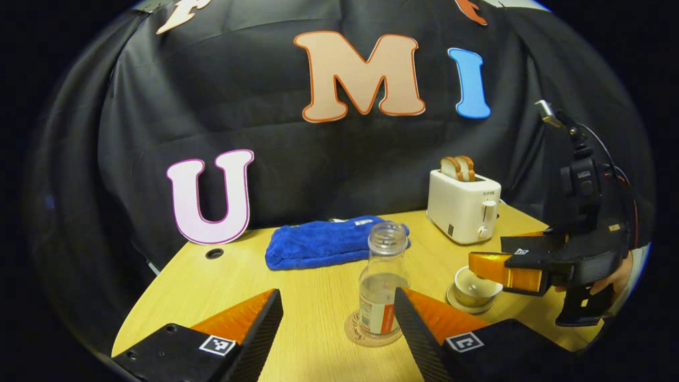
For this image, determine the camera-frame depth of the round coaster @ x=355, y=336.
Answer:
230 mm.
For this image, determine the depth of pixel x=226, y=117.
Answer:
487 mm.
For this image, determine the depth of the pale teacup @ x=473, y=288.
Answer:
239 mm.
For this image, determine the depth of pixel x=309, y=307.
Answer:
302 mm.
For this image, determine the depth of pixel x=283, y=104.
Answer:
503 mm.
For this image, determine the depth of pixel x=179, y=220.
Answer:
499 mm.
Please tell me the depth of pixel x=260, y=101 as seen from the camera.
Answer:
489 mm.
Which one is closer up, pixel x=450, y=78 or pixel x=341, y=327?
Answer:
Pixel x=341, y=327.
